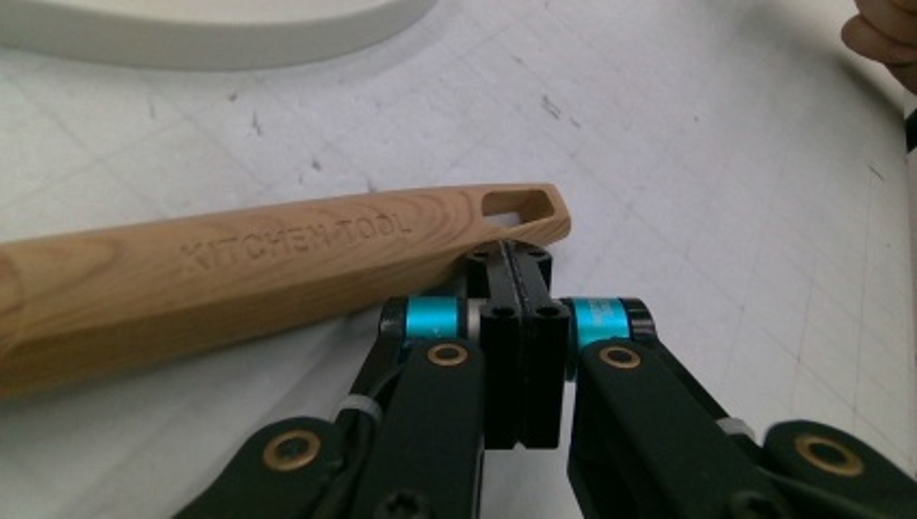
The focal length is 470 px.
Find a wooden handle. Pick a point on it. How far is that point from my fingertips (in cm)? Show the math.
Where the fingertips would meet: pixel (498, 290), depth ≈ 11.4 cm
Wooden handle: pixel (139, 295), depth ≈ 7.0 cm
Ahead = object depth - fingertip depth = 7.0 - 11.4 = -4.4 cm
Right of the fingertips ≈ -5.8 cm
Down from the fingertips ≈ -0.2 cm
Straight-line distance = √(ahead² + right² + down²) = √((-4.4)² + (-5.8)² + (-0.2)²) = 7.3 cm
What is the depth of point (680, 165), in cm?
17.2
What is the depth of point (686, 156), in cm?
17.6
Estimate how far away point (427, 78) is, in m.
0.138
